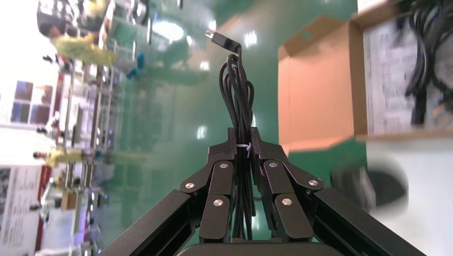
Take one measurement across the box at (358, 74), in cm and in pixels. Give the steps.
Physical size ≈ 23.5 cm
Edge pixels: (352, 17), (366, 139)
Apparent size = √((366 − 352)² + (139 − 17)²) = 123 px
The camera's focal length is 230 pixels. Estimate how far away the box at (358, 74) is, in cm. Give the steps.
Depth = focal length × physical size ÷ apparent size = 230 × 23.5 ÷ 123 = 43.9 cm
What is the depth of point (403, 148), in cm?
39.9
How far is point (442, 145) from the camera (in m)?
0.359
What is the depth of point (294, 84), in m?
0.549
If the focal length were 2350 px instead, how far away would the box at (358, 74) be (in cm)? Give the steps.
Depth = focal length × physical size ÷ apparent size = 2350 × 23.5 ÷ 123 = 449.0 cm
